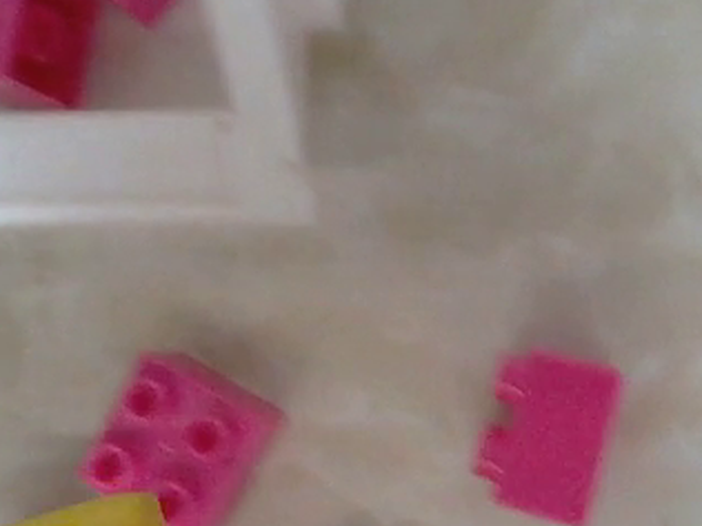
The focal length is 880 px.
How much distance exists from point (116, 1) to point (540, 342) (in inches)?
5.06

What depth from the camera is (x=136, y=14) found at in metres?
0.218

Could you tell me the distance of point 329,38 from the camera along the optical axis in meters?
0.221

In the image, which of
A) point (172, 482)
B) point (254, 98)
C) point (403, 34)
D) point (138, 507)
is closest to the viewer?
point (138, 507)

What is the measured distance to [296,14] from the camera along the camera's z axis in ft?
0.704

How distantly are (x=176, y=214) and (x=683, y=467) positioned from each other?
0.125 m

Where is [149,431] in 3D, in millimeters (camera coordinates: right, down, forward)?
(-43, 37, 199)

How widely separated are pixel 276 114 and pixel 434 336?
7.0cm

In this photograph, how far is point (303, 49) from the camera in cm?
22.2

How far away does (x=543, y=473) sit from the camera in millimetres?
169

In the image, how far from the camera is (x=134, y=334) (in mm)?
225

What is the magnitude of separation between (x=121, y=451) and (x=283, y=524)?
0.042 metres

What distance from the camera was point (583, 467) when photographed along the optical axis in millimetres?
168

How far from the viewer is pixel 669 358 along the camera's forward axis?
19.6cm

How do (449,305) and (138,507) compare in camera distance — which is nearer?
(138,507)

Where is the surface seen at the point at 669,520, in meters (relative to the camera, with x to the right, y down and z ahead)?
(0.071, 0.058, 0.193)

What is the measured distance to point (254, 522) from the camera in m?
0.214

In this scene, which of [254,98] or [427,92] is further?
[427,92]

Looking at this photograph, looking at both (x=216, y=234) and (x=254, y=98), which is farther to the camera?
(x=216, y=234)

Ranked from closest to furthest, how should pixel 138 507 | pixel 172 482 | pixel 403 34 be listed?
pixel 138 507 → pixel 172 482 → pixel 403 34

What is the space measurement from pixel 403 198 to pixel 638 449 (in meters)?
0.080

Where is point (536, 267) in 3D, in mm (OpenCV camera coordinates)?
(44, 1, 204)

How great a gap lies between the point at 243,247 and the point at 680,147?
10.9cm
